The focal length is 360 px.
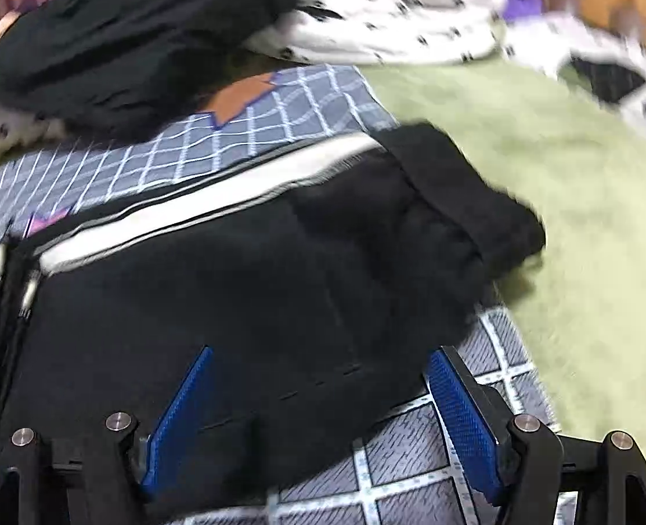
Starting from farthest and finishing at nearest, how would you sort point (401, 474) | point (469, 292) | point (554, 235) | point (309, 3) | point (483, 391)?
point (309, 3) > point (554, 235) > point (469, 292) > point (401, 474) > point (483, 391)

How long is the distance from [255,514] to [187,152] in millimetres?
369

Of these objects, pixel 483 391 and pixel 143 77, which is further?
pixel 143 77

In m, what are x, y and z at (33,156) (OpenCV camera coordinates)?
(-0.497, -0.179, 0.445)

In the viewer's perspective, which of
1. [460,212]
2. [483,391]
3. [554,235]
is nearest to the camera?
[483,391]

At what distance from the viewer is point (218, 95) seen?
47.4cm

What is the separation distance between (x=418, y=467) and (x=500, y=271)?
0.11 metres

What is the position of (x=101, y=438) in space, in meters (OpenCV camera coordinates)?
(-0.050, 0.040, 0.062)

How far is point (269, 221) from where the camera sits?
0.23 metres

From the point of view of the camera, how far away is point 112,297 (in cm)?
20.8

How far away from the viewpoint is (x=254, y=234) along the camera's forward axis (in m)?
0.23

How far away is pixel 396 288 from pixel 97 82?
0.48 metres

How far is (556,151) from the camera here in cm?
33.0

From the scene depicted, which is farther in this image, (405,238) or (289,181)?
(289,181)

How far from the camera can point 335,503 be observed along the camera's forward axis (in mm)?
133

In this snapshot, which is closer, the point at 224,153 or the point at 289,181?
the point at 289,181

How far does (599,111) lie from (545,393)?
1.805ft

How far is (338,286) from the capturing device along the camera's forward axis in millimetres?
192

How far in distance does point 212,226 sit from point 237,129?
0.22 metres

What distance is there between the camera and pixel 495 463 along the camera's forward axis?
0.06m

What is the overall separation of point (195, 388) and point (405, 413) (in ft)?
0.35

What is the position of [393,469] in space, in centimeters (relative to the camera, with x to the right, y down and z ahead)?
(3.2, 9.5, 14.2)

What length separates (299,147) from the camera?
274 mm
